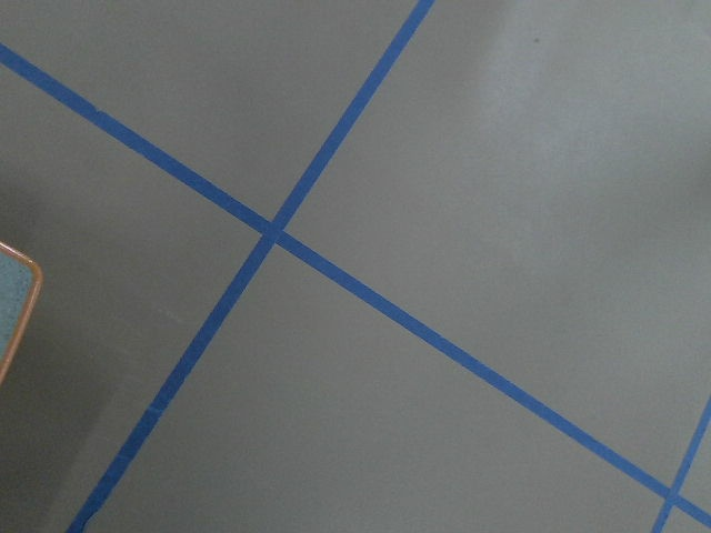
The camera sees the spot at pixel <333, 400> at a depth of 36.1 cm.
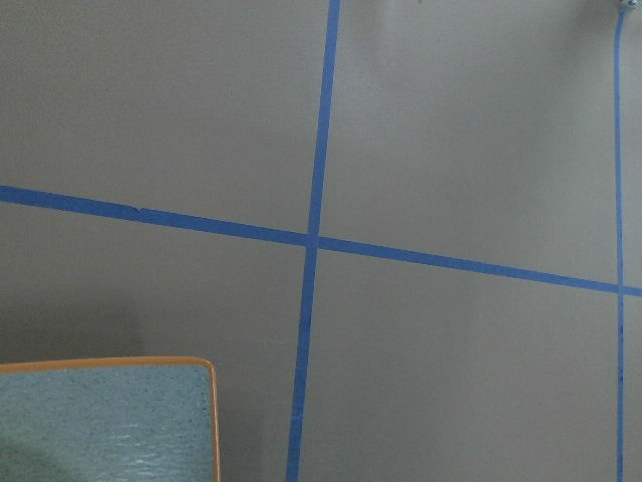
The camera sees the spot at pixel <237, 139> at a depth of 35.8 cm.
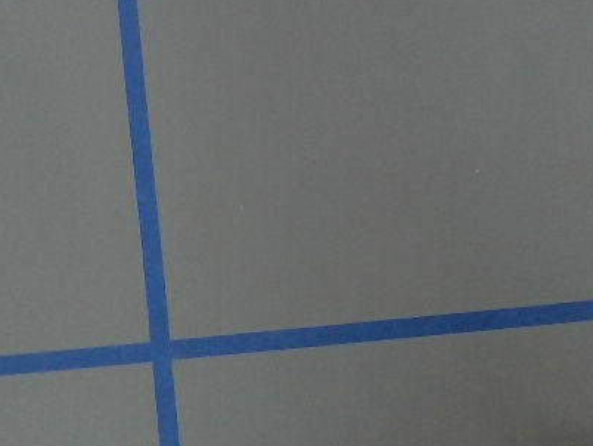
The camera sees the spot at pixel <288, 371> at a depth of 35.2 cm.
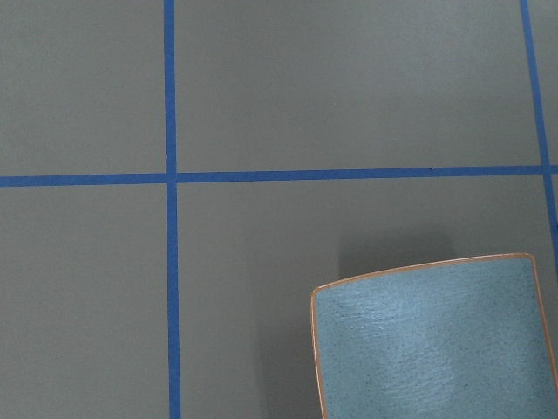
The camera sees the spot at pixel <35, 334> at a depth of 36.6 cm.
